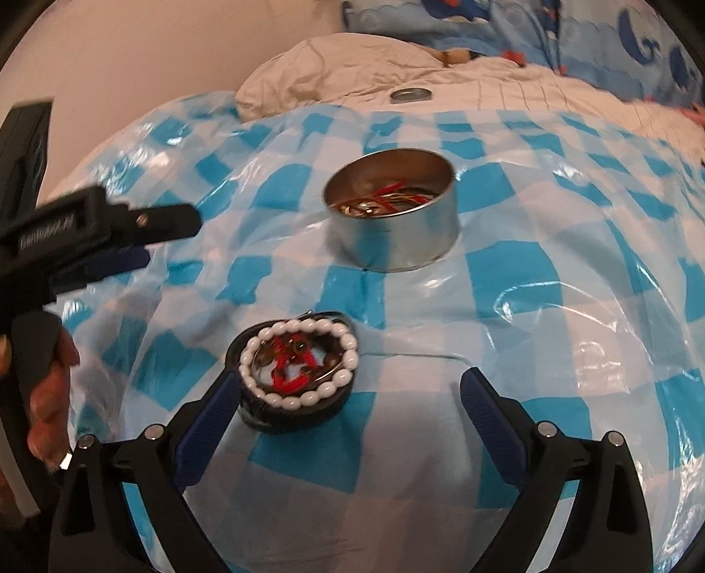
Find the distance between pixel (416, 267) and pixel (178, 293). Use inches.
8.2 inches

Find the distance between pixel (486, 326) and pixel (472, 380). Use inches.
2.2 inches

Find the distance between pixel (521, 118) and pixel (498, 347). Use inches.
16.6 inches

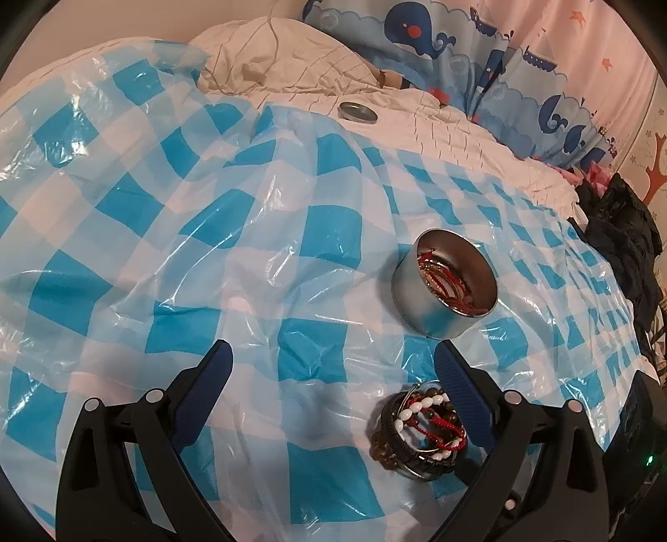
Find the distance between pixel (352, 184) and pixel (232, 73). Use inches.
19.2 inches

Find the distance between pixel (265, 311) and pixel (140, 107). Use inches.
10.0 inches

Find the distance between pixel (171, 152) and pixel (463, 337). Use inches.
14.6 inches

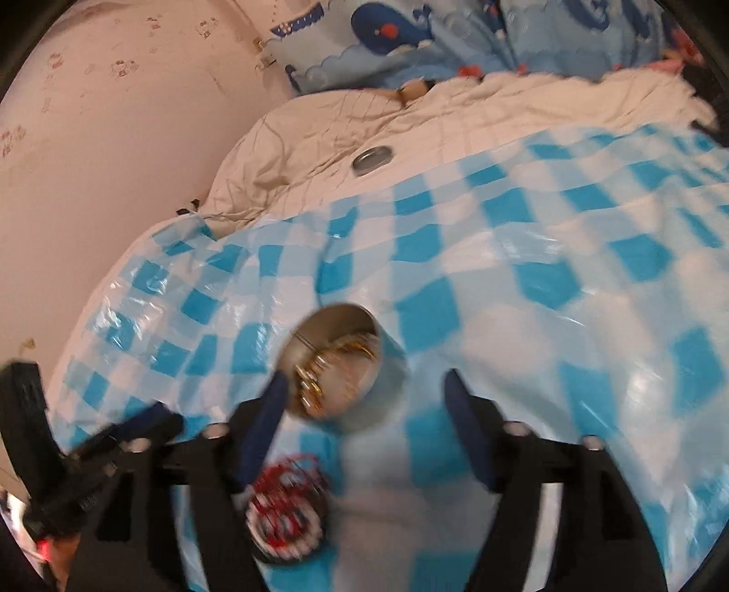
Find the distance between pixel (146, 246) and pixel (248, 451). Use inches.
20.6 inches

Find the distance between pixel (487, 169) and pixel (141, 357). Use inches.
23.3 inches

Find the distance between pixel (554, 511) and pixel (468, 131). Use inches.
24.6 inches

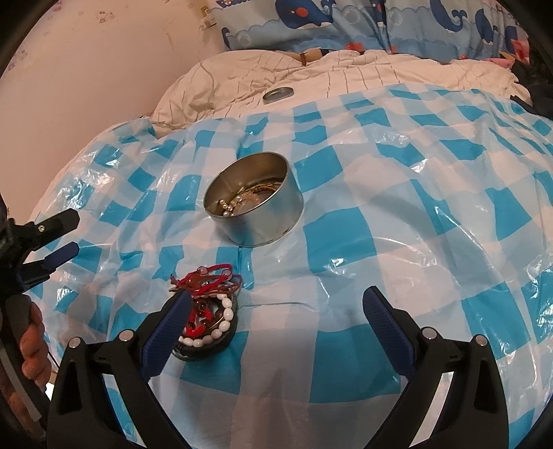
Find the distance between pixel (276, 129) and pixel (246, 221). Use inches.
9.9 inches

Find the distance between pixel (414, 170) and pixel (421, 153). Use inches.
1.4 inches

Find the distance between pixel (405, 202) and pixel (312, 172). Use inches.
4.8 inches

